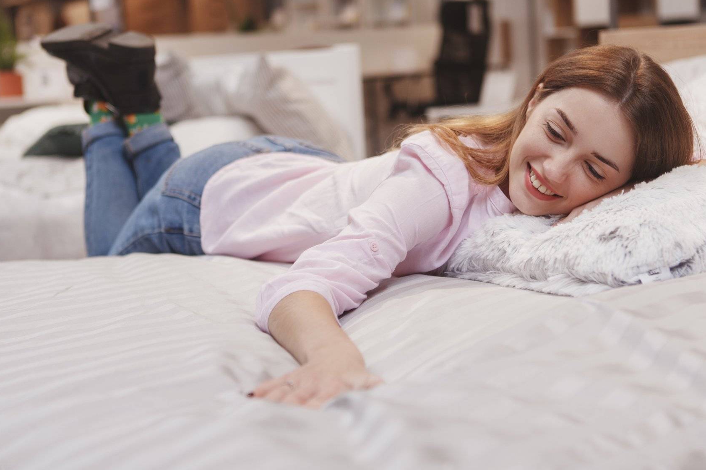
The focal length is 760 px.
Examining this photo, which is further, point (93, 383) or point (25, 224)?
point (25, 224)

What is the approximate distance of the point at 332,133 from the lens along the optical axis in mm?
3043

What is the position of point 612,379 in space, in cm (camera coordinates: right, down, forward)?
(23, 13, 67)

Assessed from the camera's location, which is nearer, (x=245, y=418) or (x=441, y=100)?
(x=245, y=418)

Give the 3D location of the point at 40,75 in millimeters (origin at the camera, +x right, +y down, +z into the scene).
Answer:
(-1901, -972, 4678)

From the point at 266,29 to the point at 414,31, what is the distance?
136 cm

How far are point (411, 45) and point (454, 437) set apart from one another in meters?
6.00

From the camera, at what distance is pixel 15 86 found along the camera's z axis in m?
4.71

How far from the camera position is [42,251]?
2.14m

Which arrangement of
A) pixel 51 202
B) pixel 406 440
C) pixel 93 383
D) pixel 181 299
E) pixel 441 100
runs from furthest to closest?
pixel 441 100 → pixel 51 202 → pixel 181 299 → pixel 93 383 → pixel 406 440

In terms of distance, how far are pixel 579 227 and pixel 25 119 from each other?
327 centimetres

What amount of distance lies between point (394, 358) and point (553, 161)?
42 centimetres

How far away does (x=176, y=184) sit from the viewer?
1.59 meters

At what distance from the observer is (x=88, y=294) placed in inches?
44.7

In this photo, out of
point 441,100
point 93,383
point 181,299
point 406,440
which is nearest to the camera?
point 406,440

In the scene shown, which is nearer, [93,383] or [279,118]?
[93,383]

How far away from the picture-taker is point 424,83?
22.9 ft

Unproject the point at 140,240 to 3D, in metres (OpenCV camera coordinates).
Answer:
(-0.44, 0.01, 1.60)

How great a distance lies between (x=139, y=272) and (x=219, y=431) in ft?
2.49

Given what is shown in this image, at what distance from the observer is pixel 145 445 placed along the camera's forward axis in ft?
1.97

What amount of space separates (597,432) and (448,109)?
168 inches

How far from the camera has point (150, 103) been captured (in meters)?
1.91

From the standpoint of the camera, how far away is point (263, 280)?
1.22 metres
